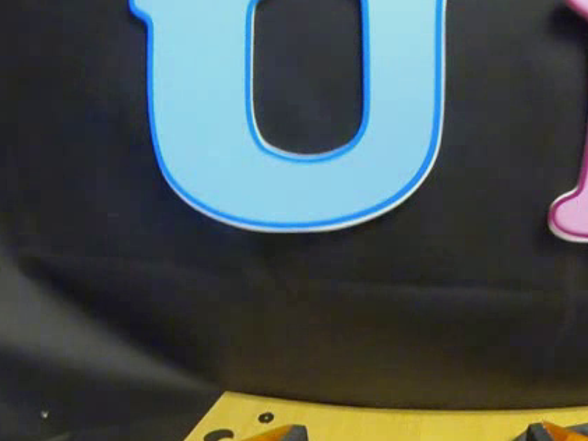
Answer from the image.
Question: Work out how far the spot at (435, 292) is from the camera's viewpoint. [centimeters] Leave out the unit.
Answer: 45.2

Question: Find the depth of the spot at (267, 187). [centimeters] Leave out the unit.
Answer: 44.7

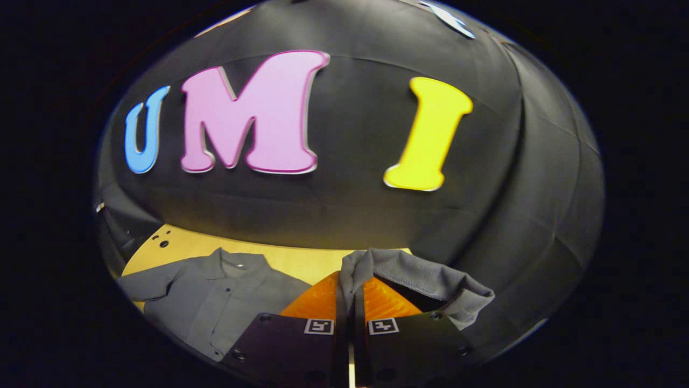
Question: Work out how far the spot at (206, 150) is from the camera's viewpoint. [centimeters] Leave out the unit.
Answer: 29.7

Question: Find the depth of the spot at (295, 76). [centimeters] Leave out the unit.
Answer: 24.3

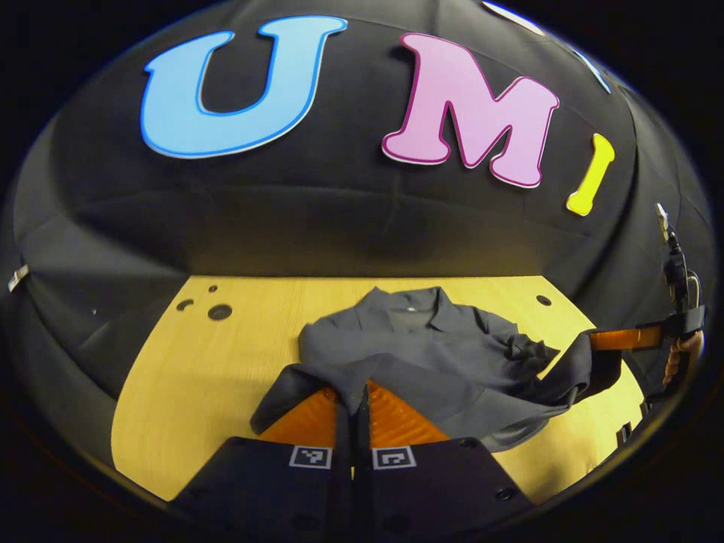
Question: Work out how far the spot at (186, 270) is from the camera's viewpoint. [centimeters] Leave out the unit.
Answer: 48.2

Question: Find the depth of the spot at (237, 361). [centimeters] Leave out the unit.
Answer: 33.6

